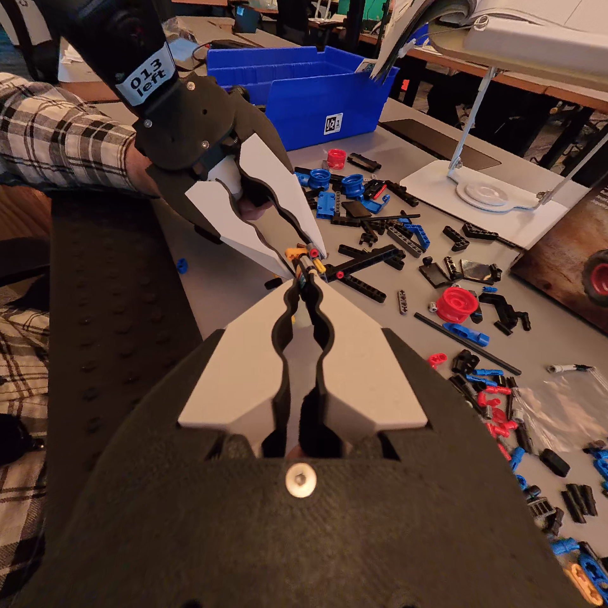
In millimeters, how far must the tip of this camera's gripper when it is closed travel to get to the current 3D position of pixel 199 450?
109

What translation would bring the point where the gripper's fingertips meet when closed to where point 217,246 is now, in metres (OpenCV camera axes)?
(-0.099, -0.050, 0.138)

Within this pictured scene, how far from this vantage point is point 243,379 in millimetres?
75

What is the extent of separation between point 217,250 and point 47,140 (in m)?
0.177

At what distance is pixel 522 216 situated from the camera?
0.370 meters

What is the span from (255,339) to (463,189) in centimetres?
45.0

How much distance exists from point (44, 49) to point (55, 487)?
242.9 cm

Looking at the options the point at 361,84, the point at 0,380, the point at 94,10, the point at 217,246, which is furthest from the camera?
the point at 361,84

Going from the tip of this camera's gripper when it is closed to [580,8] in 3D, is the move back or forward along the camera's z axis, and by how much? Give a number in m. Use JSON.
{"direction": "forward", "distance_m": 0.088}

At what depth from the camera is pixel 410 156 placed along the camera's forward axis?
48.1 centimetres

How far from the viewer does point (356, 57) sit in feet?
1.699

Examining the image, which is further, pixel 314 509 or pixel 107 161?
pixel 107 161

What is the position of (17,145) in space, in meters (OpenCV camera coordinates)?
(-0.269, -0.149, 0.240)

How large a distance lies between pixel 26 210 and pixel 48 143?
45.0 cm

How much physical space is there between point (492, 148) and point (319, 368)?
2.292ft

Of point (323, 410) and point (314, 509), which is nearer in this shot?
point (314, 509)

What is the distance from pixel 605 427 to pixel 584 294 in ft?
0.408

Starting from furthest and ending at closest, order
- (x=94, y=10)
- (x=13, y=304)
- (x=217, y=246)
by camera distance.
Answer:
(x=13, y=304)
(x=217, y=246)
(x=94, y=10)

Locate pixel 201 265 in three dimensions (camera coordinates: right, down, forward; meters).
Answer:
(-0.109, -0.041, 0.272)

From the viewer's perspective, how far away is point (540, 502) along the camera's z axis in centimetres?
15.9

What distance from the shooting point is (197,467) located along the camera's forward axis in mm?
51

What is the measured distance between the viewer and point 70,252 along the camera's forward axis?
24.2cm

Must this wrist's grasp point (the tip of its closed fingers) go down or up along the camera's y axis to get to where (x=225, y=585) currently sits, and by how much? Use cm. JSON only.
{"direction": "down", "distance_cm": 5.7}

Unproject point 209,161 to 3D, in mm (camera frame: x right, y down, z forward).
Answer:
(-71, -107, 192)

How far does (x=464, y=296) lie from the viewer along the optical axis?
249 mm

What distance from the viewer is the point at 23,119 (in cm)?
23.5
